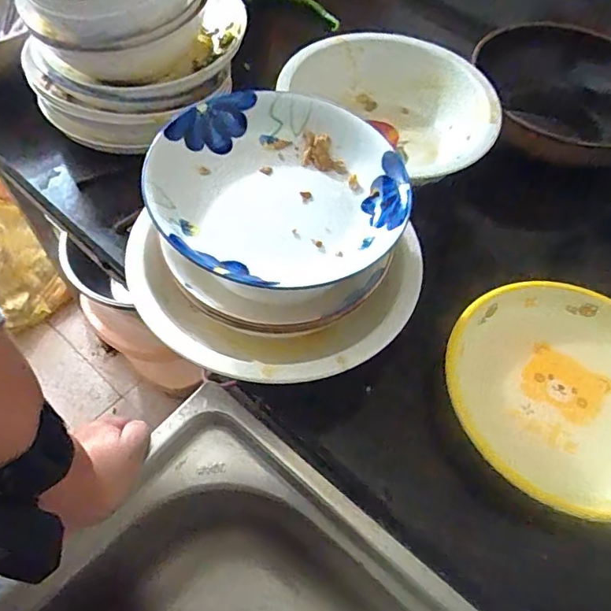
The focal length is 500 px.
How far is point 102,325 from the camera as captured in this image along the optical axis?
3.169 ft

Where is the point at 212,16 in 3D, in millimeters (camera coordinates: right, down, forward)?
(-102, -317, 561)

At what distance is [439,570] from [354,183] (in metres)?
0.29

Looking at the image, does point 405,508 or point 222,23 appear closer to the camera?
point 405,508

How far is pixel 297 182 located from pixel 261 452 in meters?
0.22

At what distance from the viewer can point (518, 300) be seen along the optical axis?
1.464 ft

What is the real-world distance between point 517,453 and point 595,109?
18.64 inches

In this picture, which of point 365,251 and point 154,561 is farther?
point 154,561

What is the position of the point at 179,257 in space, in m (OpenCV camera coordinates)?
(-0.095, -0.036, 0.375)

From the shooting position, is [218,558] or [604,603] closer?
[604,603]

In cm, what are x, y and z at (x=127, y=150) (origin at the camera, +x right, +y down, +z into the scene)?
(-18.4, -15.9, 51.8)

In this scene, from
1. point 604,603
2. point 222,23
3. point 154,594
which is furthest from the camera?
point 222,23

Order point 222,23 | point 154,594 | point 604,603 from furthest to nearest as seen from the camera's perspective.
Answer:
point 222,23, point 154,594, point 604,603

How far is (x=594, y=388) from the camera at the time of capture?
1.366ft

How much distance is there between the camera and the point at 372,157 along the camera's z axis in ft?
1.28

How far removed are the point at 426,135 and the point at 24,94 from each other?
1.496ft

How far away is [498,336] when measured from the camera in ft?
1.42

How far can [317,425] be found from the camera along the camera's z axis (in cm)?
39.9

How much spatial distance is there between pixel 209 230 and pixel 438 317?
0.22m

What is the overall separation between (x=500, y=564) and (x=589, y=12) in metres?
0.69

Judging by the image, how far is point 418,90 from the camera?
23.29 inches

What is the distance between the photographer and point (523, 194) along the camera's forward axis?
23.23 inches

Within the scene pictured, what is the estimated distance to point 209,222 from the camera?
35.8 centimetres
